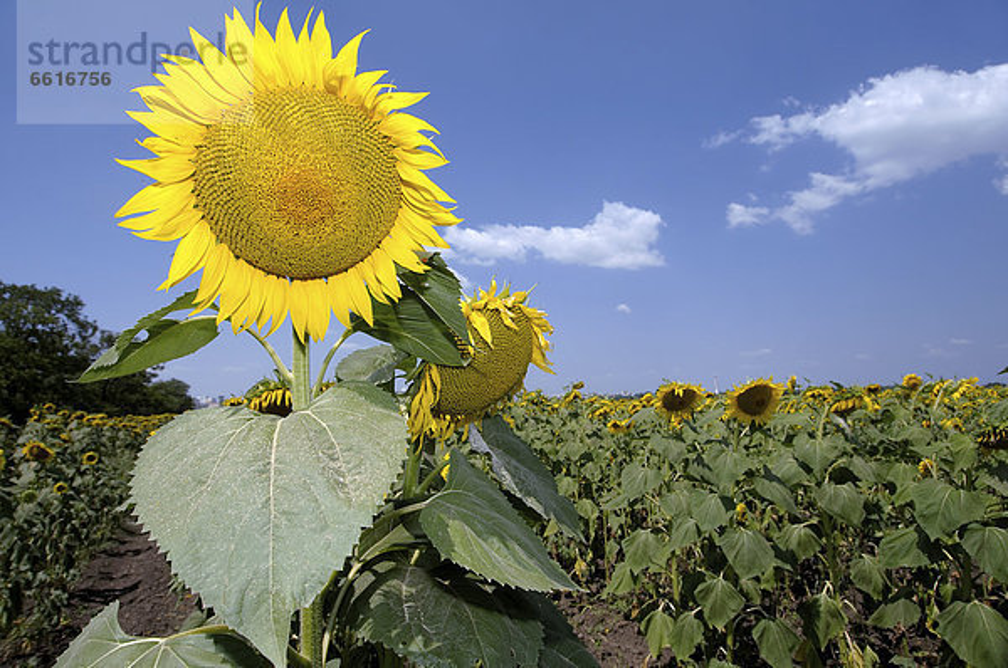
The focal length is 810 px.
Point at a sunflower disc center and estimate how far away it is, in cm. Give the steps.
Location: (298, 183)
Opposite edges: (197, 153), (397, 213)
Size in pixels = √((397 - 197)² + (213 - 153)²) = 209 px
Actual size ≈ 16.4 cm
Distance = focal length · actual size / size in pixels = 810 · 16.4 / 209 = 63.6 cm
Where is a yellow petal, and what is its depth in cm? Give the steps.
Location: (170, 126)
Opposite edges: (126, 113), (202, 136)
Size in pixels = √((202 - 126)² + (136 - 113)²) = 79 px
Actual size ≈ 6.2 cm
Distance = focal length · actual size / size in pixels = 810 · 6.2 / 79 = 63.6 cm
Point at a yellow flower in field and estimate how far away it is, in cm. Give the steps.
Location: (284, 178)
Opposite edges: (167, 61), (399, 289)
Size in pixels = √((399 - 167)² + (289 - 61)²) = 325 px
Actual size ≈ 25.9 cm
Distance = focal length · actual size / size in pixels = 810 · 25.9 / 325 = 64.6 cm
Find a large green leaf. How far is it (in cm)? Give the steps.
Location: (488, 532)
Opposite edges: (441, 490), (575, 588)
Size in pixels = √((575 - 441)² + (588 - 490)²) = 166 px
Actual size ≈ 13.9 cm
Distance = focal length · actual size / size in pixels = 810 · 13.9 / 166 = 67.8 cm
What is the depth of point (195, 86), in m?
0.634
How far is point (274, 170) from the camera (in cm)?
62.2
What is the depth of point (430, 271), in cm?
71.6
